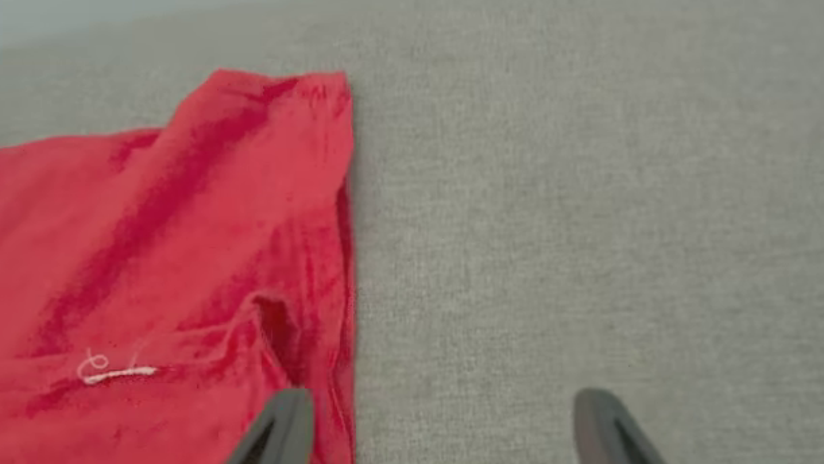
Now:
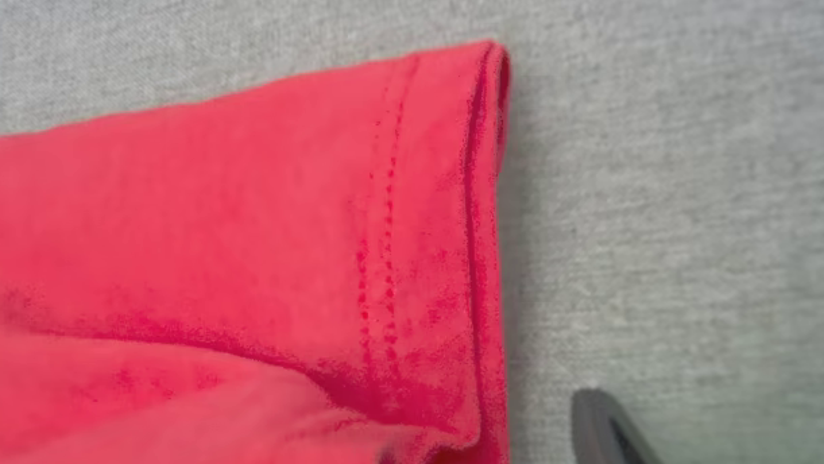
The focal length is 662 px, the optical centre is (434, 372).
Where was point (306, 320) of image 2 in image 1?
out of view
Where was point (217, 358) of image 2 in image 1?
out of view
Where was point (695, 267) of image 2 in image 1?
out of view
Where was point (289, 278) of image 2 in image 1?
out of view
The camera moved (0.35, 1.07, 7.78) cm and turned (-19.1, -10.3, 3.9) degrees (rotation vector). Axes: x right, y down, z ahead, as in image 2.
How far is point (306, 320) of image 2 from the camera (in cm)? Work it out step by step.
In image 1: out of view, so can't triangulate
Estimated depth ≈ 11.9 cm
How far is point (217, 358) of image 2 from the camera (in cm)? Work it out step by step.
In image 1: out of view, so can't triangulate
Estimated depth ≈ 11.9 cm
